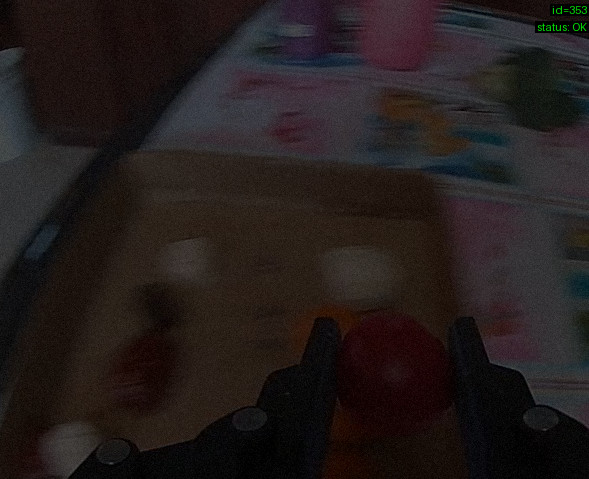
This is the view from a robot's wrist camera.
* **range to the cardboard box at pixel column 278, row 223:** 11.4 inches
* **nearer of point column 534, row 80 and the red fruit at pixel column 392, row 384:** the red fruit at pixel column 392, row 384
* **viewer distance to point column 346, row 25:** 20.8 inches
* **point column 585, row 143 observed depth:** 14.0 inches
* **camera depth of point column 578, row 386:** 8.0 inches
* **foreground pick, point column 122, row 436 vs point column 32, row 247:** point column 122, row 436
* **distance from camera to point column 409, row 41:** 16.4 inches
